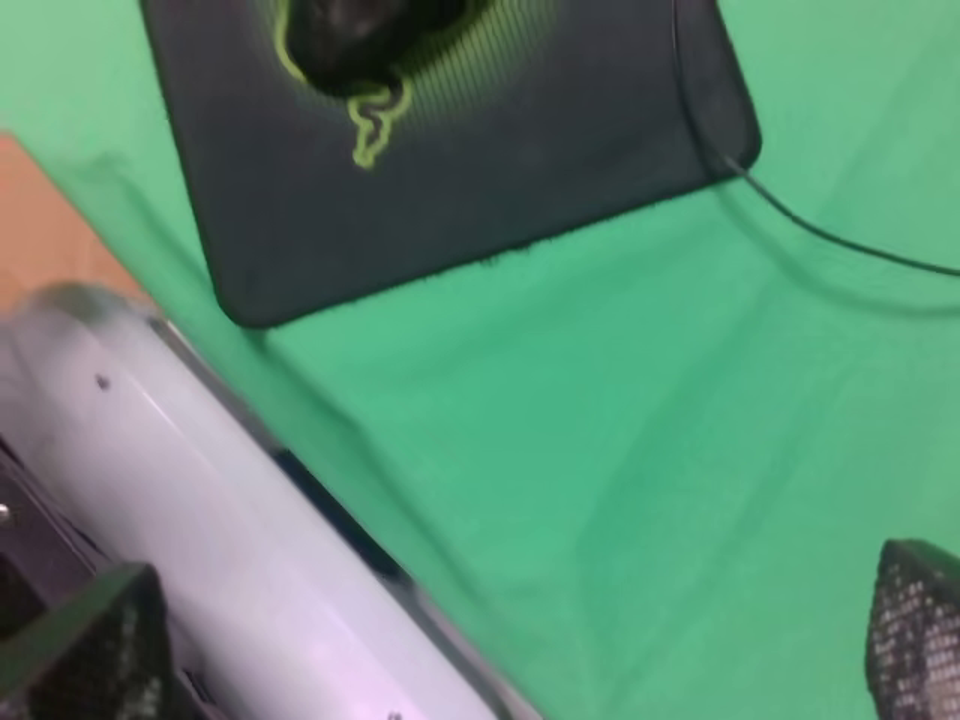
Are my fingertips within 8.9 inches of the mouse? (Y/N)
N
